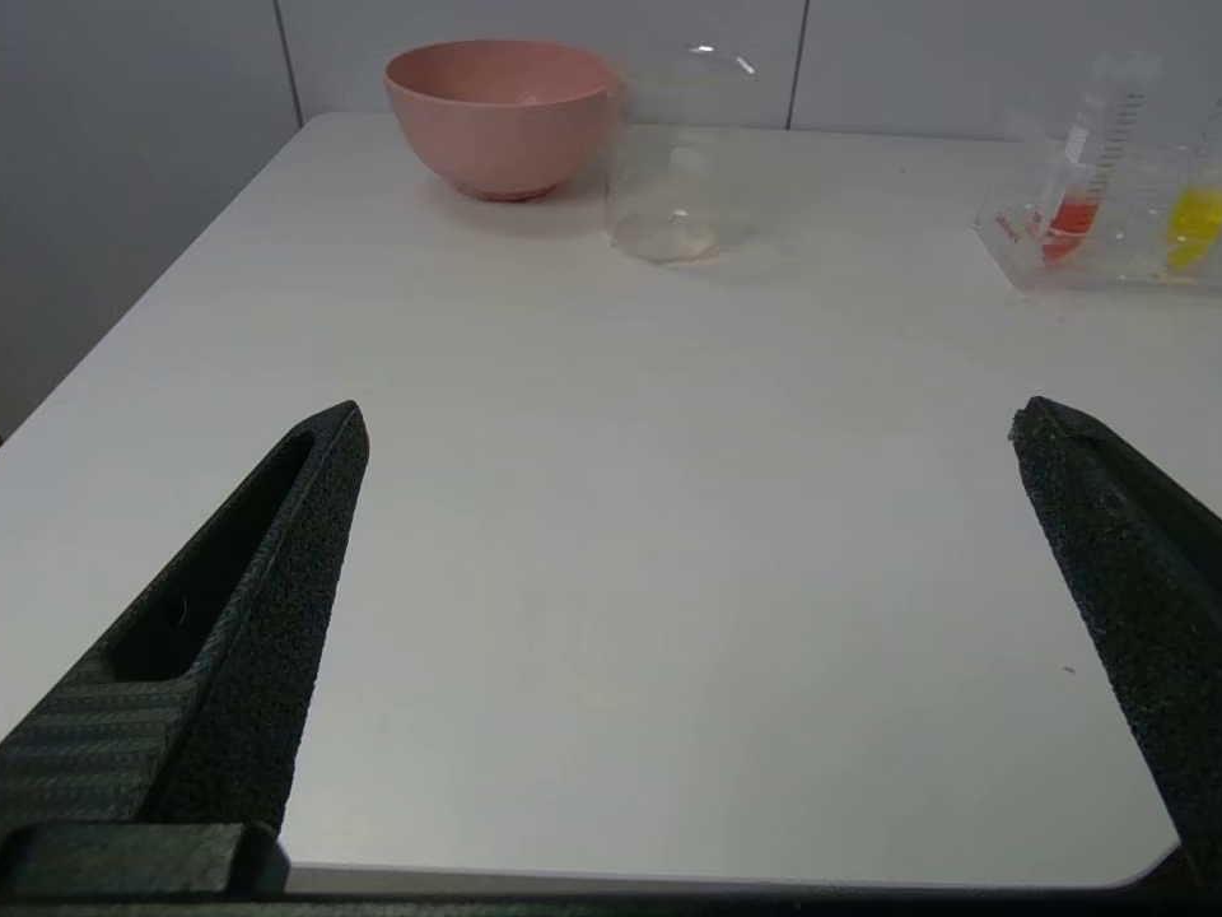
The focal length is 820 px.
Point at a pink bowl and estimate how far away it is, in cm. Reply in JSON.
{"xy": [499, 110], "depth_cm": 47.1}
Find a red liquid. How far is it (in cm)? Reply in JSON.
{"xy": [1076, 214], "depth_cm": 47.3}
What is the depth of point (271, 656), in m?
0.086
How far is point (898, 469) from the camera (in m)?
0.355
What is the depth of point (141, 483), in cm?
33.7
